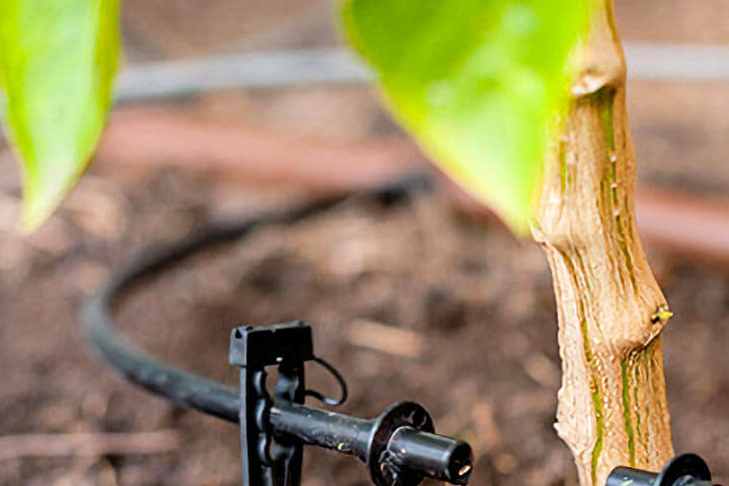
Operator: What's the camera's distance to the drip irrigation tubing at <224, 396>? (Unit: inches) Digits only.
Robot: 15.2
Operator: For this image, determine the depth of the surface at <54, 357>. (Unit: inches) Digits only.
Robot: 22.0
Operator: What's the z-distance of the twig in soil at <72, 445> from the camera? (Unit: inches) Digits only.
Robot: 20.1
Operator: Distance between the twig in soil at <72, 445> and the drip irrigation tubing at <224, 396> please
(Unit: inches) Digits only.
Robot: 5.4
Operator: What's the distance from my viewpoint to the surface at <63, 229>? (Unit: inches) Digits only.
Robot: 25.7
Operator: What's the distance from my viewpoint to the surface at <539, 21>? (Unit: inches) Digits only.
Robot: 10.4
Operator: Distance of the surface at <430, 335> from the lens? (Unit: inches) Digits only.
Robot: 22.8
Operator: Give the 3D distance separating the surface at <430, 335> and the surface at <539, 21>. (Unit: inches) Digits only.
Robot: 12.5
